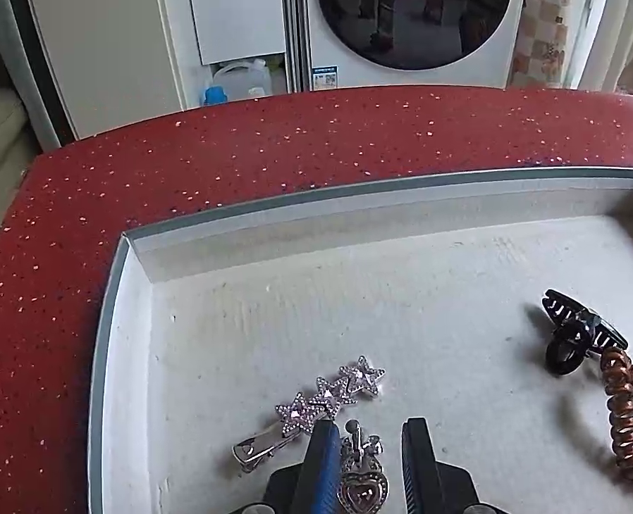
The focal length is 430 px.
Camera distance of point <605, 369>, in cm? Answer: Close to 13.7 cm.
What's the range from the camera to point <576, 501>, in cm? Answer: Depth: 11.7 cm.
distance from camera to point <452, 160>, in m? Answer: Roughly 0.261 m from the viewpoint.
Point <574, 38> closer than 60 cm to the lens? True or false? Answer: false
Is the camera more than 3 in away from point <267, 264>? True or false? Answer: true
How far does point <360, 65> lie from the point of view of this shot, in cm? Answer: Maybe 108.8 cm.
